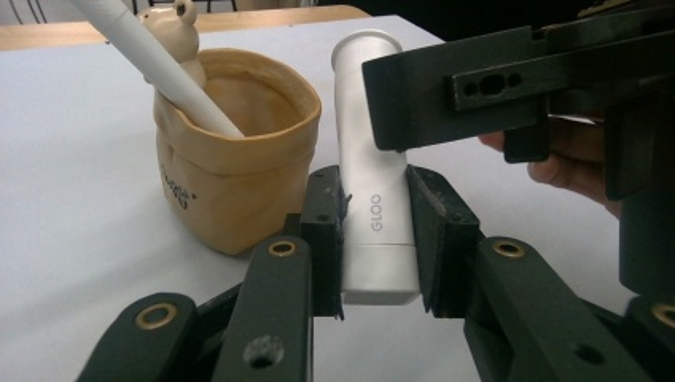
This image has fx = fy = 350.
What's the straight distance from the white glue tube at <373, 159> over to the spot at <204, 139> in millimetres? A rough figure will do. Tell me briefly. -> Estimated: 73 millimetres.
What's the straight distance from the tan fabric pouch at <231, 174> over to the white pen at <152, 54> in millimetres? A rough figure will do. Tell me briefly. -> Estimated: 51 millimetres.
What's the straight distance from the spot at <35, 29> over to the spot at <451, 215> in millimetres? A rough figure will do. Tell me briefly. -> Estimated: 457 millimetres.
